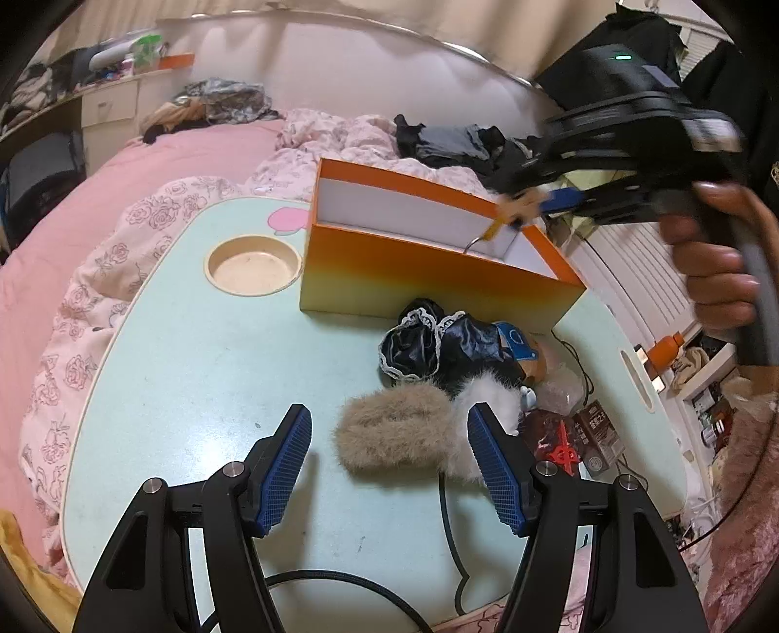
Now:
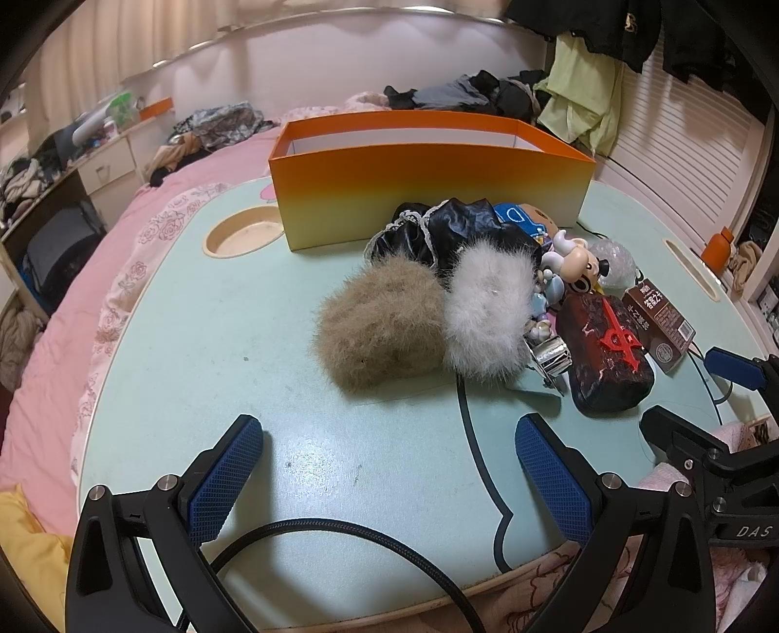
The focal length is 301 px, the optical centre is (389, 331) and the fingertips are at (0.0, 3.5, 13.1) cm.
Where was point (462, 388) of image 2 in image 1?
[442, 480]
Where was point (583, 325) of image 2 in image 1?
[539, 438]
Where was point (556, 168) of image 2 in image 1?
[554, 289]
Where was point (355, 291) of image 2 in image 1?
[383, 403]
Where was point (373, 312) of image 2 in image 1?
[403, 433]
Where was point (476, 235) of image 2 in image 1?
[482, 362]
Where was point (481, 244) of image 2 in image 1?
[486, 375]
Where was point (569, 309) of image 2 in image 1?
[532, 426]
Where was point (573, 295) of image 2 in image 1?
[539, 413]
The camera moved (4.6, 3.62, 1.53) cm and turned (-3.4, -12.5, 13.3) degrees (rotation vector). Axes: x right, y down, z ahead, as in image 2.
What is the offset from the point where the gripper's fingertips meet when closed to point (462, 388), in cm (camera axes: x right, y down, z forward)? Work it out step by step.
In image 1: (442, 480)
Lens distortion: too large to triangulate
Depth ≈ 12.5 cm
Right of the camera = (x - centre x) * depth / focal length = (462 - 389) * 12.5 / 301 = 3.0 cm
Down from the camera = (y - centre y) * depth / focal length = (388 - 331) * 12.5 / 301 = 2.4 cm
From the fingertips = (right, down, depth) - fingertips = (3.0, 2.4, 12.5) - (0.0, 3.5, 13.1) = (3.0, -1.1, -0.6) cm
Between the fingers? maybe
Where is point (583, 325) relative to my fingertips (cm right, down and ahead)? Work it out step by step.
In image 1: (539, 438)
Lens distortion: too large to triangulate
Depth ≈ 11.6 cm
Right of the camera ≈ 8.8 cm
Down from the camera ≈ -0.2 cm
From the fingertips = (right, down, depth) - fingertips = (8.8, -0.2, 11.6) - (0.0, 3.5, 13.1) = (8.8, -3.7, -1.5) cm
Between the fingers? no
